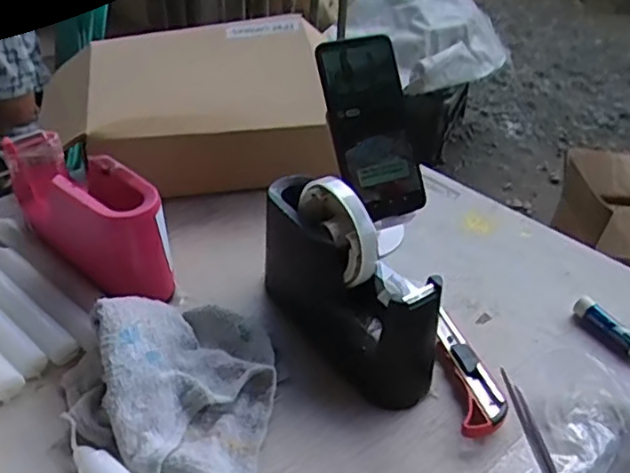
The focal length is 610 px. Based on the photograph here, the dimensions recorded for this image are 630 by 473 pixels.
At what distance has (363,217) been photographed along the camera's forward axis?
435mm

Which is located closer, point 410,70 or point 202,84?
point 202,84

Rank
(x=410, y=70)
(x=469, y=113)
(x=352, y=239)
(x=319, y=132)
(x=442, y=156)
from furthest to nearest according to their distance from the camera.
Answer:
(x=469, y=113) > (x=442, y=156) > (x=410, y=70) > (x=319, y=132) > (x=352, y=239)

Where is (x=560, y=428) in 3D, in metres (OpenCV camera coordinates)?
(0.176, 0.138, 0.438)

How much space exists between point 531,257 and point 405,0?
68.36 inches

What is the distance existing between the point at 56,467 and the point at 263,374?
152mm

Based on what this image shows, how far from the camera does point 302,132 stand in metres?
0.562

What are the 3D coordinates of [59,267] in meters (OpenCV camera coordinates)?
(-0.228, 0.027, 0.546)

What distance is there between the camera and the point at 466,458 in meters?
0.423

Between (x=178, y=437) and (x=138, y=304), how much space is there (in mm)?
104

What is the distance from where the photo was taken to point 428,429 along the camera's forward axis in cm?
43.8

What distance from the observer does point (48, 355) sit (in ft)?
1.560

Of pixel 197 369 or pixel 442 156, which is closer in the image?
pixel 197 369

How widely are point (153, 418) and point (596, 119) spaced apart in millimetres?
2710

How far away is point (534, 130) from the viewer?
2.541m

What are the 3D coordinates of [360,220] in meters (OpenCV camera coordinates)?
(0.032, -0.012, 0.434)

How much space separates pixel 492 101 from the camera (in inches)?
107.25

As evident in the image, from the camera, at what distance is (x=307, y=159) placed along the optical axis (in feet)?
1.852

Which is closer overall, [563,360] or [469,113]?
[563,360]

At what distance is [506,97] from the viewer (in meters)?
2.718

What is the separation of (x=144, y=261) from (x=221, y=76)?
348 millimetres

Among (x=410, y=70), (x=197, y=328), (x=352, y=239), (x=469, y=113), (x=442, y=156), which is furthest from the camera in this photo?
(x=469, y=113)

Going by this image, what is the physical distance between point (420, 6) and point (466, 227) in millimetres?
1696
